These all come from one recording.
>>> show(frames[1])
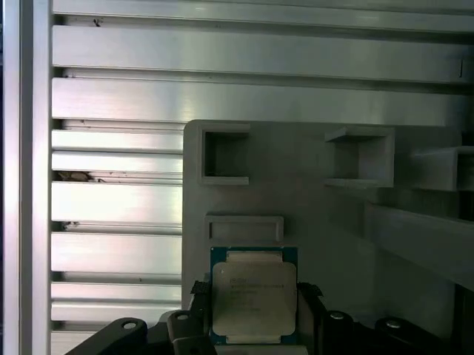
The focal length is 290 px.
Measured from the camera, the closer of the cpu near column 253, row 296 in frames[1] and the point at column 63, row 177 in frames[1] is the cpu near column 253, row 296 in frames[1].
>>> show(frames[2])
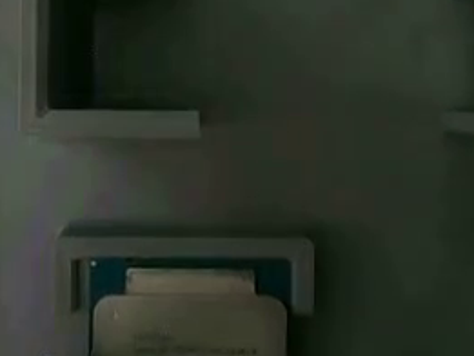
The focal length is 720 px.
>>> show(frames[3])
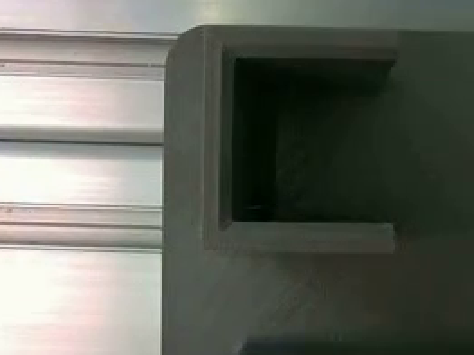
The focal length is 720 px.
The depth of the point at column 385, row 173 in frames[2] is 17.6 centimetres.
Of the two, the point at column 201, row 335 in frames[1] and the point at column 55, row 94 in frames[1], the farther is the point at column 55, row 94 in frames[1].
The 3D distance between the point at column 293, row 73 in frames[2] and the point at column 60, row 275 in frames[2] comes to 7.1 centimetres.
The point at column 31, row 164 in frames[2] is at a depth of 16.6 centimetres.
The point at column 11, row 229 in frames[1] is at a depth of 22.4 centimetres.
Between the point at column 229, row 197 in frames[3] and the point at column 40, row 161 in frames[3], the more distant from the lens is the point at column 40, row 161 in frames[3].
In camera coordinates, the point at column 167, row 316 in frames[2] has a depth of 16.0 centimetres.
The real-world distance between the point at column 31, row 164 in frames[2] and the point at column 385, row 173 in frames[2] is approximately 8.4 centimetres.
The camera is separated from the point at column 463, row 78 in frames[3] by 15.5 centimetres.
